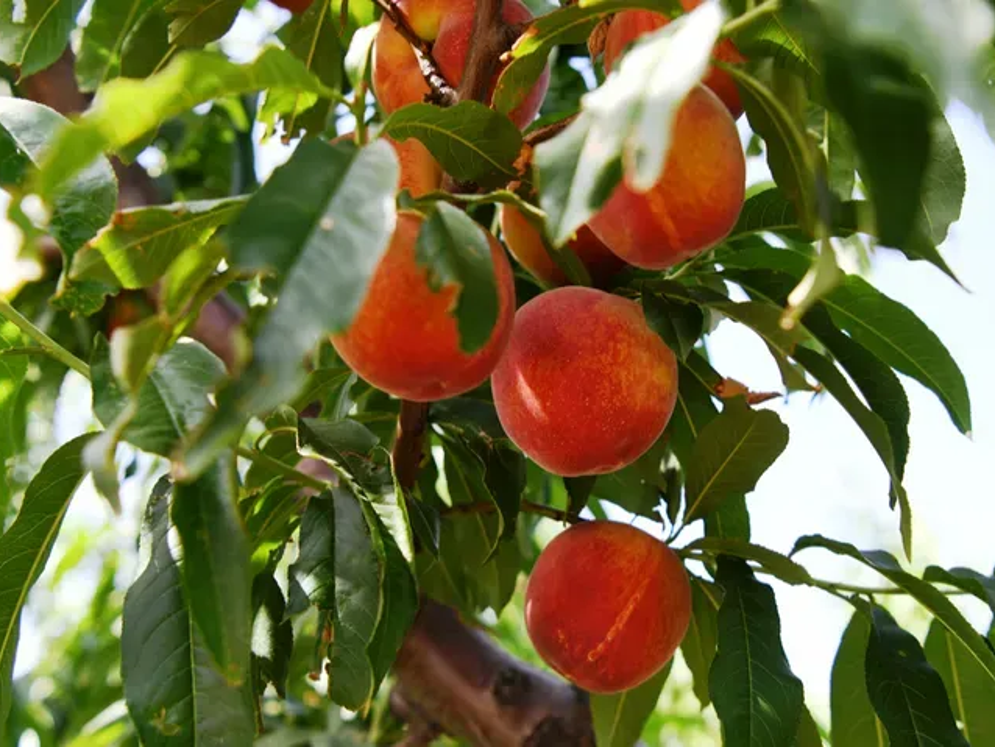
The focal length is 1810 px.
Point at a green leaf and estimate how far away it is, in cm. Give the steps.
Pixel: (311, 265)
Opposite edges: (198, 468), (376, 141)
Size in the image = √((376 - 198)² + (468 - 141)²) = 372 px
Real size ≈ 11.1 cm
Distance from the camera = focal length × real size / size in the image = 1810 × 11.1 / 372 = 54.0 cm
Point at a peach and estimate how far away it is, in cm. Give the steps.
Pixel: (420, 326)
Opposite edges: (403, 396), (421, 215)
Size in the image = √((421 - 403)² + (396 - 215)²) = 182 px
Real size ≈ 6.5 cm
Distance from the camera = focal length × real size / size in the image = 1810 × 6.5 / 182 = 64.6 cm
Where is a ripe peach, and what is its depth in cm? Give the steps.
Pixel: (584, 382)
Opposite edges: (568, 286), (598, 473)
Size in the image = √((598 - 568)² + (473 - 286)²) = 189 px
Real size ≈ 7.9 cm
Distance from the camera = focal length × real size / size in the image = 1810 × 7.9 / 189 = 75.7 cm
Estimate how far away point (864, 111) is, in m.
0.493
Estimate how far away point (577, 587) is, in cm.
80.4
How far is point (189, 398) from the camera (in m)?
0.608
